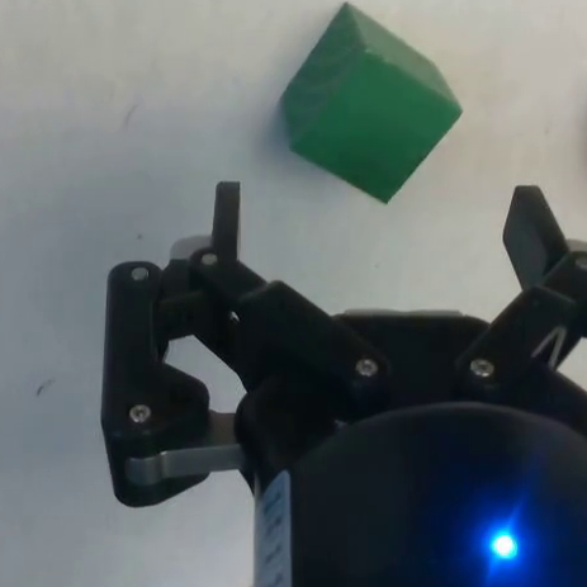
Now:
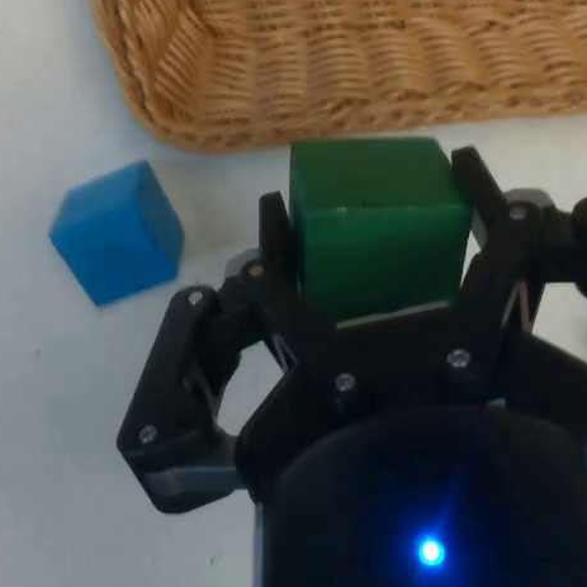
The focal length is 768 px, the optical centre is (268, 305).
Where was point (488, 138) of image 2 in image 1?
out of view
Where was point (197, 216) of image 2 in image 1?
out of view
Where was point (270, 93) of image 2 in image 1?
out of view
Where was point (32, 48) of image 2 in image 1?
out of view
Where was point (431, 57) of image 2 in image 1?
out of view
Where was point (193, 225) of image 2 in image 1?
out of view
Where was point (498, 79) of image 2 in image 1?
out of view
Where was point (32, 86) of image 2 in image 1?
out of view
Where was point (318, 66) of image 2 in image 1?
out of view
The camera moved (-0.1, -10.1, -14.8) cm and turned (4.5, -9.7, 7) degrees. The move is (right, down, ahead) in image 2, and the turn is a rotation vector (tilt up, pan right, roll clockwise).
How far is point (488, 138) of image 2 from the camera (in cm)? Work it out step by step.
In image 1: out of view, so can't triangulate
Estimated depth ≈ 41.2 cm
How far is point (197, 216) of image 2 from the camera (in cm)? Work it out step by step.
In image 1: out of view, so can't triangulate
Estimated depth ≈ 43.4 cm
